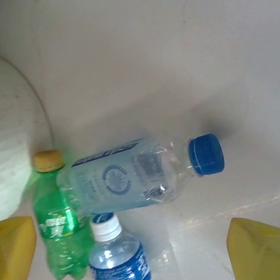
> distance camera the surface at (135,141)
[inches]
Approx. 9.9 inches
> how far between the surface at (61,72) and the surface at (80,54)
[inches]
Approx. 1.3 inches
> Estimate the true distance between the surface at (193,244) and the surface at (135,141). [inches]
Approx. 5.3 inches
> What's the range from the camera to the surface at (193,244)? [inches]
Approx. 11.3 inches
